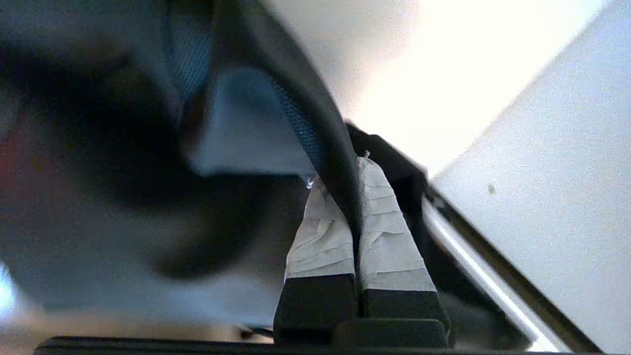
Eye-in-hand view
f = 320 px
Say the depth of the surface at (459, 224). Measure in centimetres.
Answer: 60.1 centimetres
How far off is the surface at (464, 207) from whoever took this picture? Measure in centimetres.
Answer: 60.4 centimetres
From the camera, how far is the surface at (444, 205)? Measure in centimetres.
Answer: 62.8 centimetres
